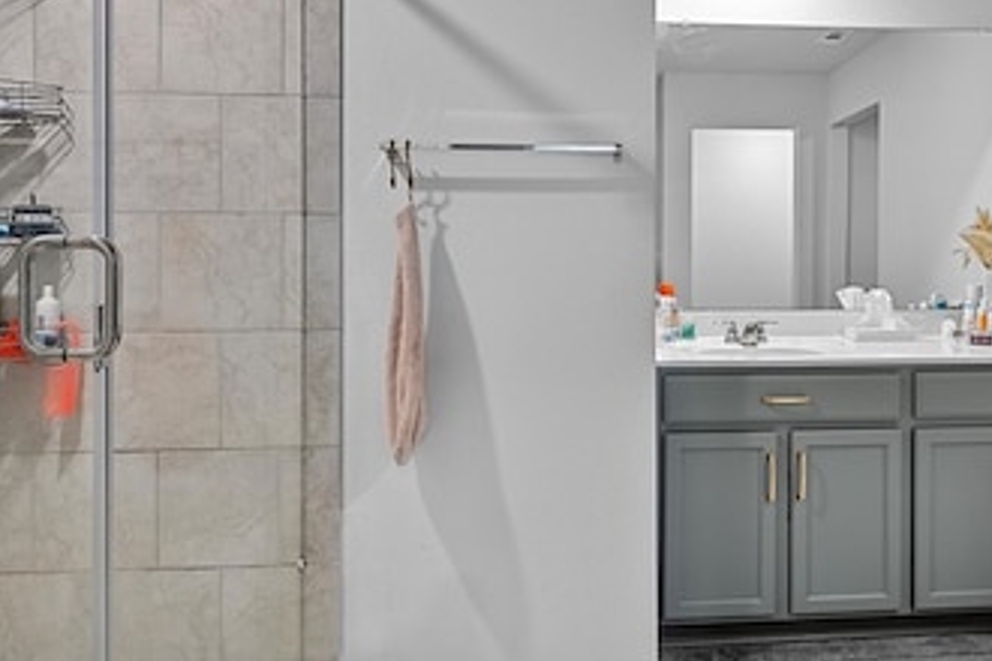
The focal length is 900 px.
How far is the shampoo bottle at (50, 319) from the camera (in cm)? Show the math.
Edge pixels: (48, 284), (48, 347)
Actual size: about 9.5 cm
Size in the image = 347 - 284 = 63 px
Distance = focal length * actual size / size in the image = 900 * 9.5 / 63 = 135.7 cm
